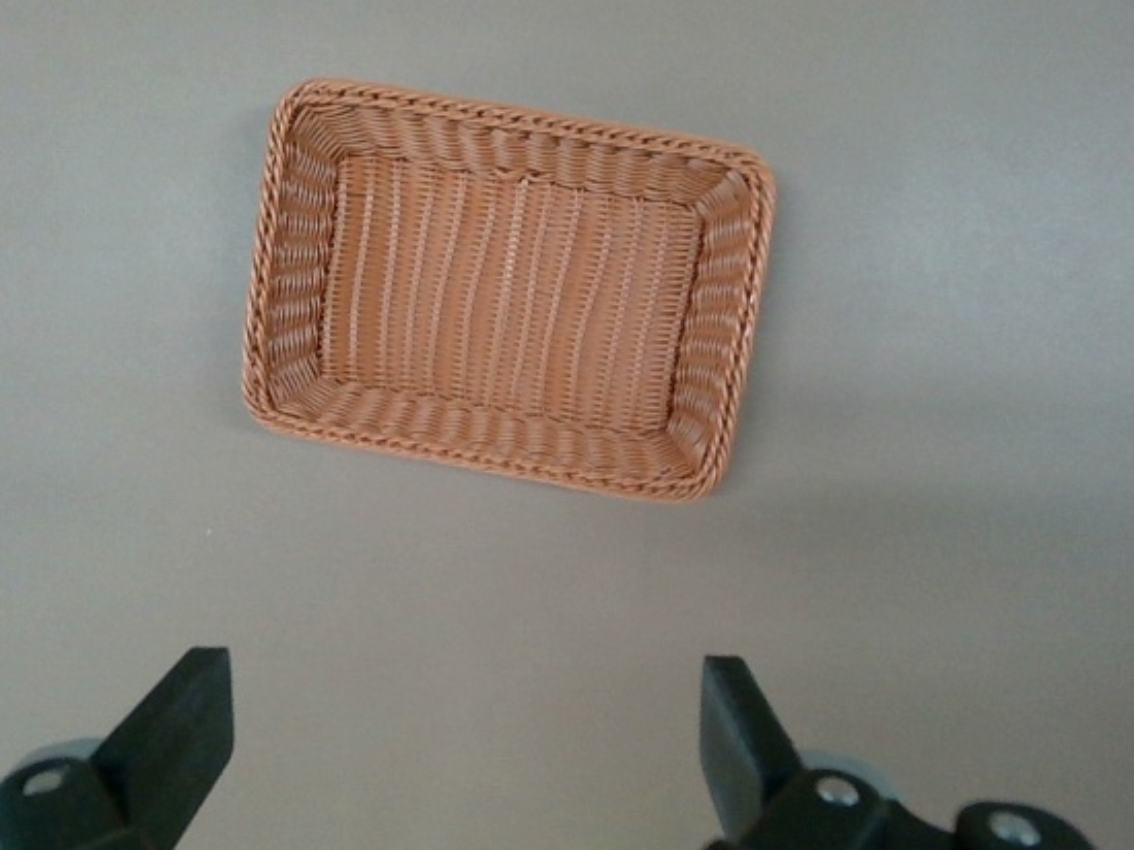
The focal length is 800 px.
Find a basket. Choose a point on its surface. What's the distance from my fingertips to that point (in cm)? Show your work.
Where the fingertips would meet: at (467, 699), depth ≈ 16.4 cm
Basket: at (504, 289), depth ≈ 60.3 cm
Forward = object depth - fingertip depth = 60.3 - 16.4 = 43.9 cm
Right of the fingertips ≈ 0.0 cm
Down from the fingertips ≈ -14.3 cm
Total distance = sqrt(forward^2 + right^2 + down^2) = sqrt(43.9^2 + 0.0^2 + (-14.3)^2) = 46.2 cm
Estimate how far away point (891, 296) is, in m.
0.593
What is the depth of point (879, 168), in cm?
58.3
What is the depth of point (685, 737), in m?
0.640
